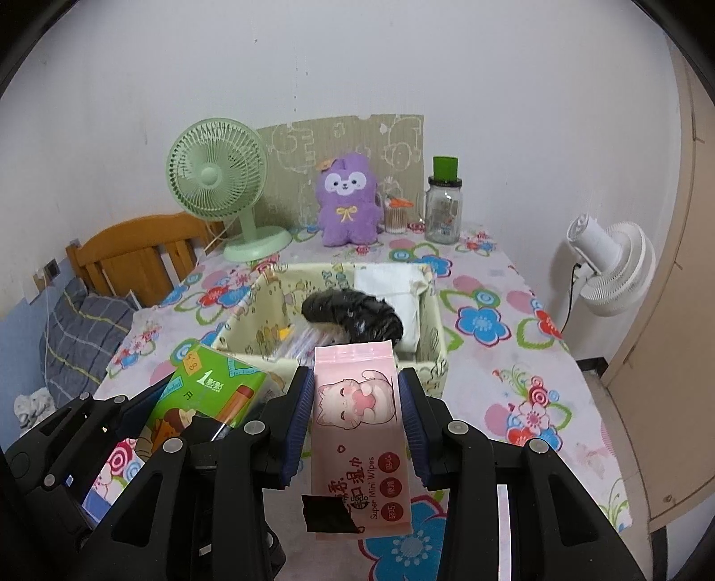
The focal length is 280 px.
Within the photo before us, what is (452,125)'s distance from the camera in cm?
53.7

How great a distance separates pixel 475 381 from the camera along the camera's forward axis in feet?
0.940

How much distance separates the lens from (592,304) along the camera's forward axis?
0.549 metres

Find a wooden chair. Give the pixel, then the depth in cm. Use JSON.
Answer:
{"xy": [134, 254], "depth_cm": 76.1}

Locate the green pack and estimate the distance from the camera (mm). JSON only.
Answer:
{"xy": [205, 397], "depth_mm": 108}

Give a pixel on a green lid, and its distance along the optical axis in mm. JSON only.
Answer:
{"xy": [445, 168], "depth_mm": 486}

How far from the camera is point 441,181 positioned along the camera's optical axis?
0.502 m

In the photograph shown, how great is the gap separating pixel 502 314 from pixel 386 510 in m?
0.365

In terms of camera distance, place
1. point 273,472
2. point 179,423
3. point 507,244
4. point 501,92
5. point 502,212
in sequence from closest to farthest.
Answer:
point 273,472 < point 179,423 < point 501,92 < point 502,212 < point 507,244

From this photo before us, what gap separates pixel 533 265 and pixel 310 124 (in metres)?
0.762

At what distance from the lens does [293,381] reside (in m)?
0.108

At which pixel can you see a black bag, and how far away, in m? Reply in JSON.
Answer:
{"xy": [353, 313], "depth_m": 0.237}

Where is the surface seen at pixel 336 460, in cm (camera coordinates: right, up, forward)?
(-0.8, -6.4, 10.1)

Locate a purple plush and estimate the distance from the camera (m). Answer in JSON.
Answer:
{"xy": [346, 201], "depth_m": 0.562}

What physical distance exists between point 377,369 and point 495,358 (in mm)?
250

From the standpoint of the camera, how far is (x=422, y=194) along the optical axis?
2.145 ft

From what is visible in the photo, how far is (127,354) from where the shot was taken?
35.8 cm

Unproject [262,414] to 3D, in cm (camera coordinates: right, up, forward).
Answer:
(-3.2, -3.8, 8.7)

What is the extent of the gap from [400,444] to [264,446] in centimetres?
5.7

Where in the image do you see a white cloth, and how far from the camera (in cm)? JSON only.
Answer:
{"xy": [389, 285], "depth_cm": 28.0}

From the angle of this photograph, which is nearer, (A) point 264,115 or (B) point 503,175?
(A) point 264,115

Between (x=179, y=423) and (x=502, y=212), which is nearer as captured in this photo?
(x=179, y=423)

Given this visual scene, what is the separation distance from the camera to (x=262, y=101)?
0.520 meters
